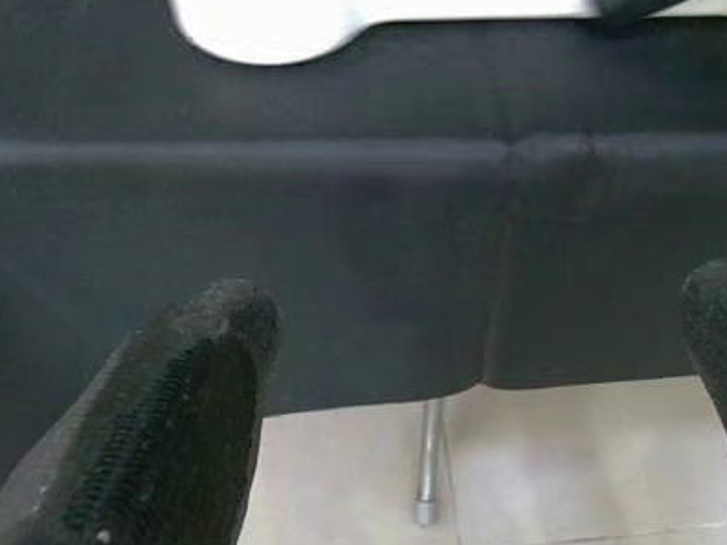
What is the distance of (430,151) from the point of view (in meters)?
0.21

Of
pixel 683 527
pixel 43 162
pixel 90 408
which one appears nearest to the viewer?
pixel 90 408

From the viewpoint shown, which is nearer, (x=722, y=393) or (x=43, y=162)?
(x=722, y=393)

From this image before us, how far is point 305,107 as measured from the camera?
0.22m

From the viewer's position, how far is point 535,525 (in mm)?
838

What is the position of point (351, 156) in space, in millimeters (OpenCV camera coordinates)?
(-3, -32, 211)

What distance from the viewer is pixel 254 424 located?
3.65 inches

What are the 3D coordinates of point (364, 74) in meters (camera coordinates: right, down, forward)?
(0.000, -0.060, 0.226)

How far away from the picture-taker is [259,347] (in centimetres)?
9.3

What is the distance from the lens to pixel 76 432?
0.225ft

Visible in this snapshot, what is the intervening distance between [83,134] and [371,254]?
88 mm

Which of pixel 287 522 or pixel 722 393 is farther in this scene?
pixel 287 522

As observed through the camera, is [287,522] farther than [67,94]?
Yes

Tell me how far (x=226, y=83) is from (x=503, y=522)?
727mm

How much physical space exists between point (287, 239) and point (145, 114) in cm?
5.3

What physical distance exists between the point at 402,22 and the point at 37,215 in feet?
0.40

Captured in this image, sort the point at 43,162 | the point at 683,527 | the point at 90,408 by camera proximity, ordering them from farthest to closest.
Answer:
the point at 683,527 > the point at 43,162 > the point at 90,408

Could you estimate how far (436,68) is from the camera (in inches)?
8.93

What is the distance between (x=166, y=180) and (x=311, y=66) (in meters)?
0.06

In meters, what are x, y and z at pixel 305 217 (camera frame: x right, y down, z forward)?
(-0.017, -0.016, 0.223)

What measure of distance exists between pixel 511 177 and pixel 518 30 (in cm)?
5.4

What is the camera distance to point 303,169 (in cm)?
21.2

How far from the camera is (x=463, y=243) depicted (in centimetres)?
23.2
